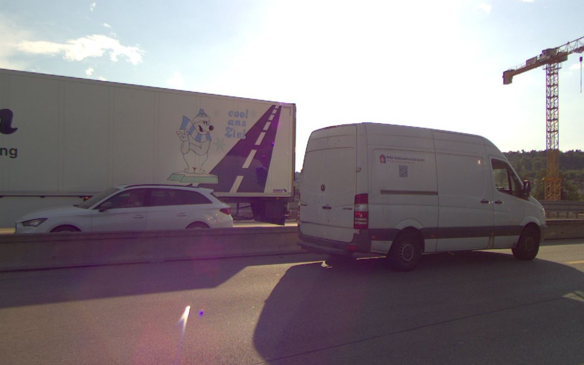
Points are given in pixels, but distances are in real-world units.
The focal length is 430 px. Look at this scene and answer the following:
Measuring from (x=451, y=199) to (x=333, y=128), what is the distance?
2974 millimetres

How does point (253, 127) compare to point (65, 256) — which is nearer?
point (65, 256)

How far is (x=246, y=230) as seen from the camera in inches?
354

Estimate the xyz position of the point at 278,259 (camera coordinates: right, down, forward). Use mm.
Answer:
(-268, 1418, 8372)

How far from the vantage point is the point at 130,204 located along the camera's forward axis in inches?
346

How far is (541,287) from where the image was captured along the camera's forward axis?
6.87 meters

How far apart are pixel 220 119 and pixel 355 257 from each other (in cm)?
593

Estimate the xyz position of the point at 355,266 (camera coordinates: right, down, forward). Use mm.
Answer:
(1140, 1467, 8076)

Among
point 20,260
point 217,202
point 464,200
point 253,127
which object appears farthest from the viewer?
point 253,127

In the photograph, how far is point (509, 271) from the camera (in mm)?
8177

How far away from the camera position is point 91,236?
734 centimetres

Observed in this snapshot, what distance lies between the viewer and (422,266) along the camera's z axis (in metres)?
8.28

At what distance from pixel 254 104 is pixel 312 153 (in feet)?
20.3

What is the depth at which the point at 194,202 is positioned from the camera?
9395 mm

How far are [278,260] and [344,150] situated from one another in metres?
2.42

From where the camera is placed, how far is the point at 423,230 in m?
8.33

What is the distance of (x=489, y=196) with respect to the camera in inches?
369

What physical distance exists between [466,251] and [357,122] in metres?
4.77

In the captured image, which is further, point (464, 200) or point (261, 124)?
point (261, 124)

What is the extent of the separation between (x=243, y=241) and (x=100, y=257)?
2.83 metres

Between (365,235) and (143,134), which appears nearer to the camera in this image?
(365,235)

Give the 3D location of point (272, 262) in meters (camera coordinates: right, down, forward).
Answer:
(-0.37, 1.44, 8.11)

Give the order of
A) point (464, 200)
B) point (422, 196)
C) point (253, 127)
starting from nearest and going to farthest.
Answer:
point (422, 196) → point (464, 200) → point (253, 127)
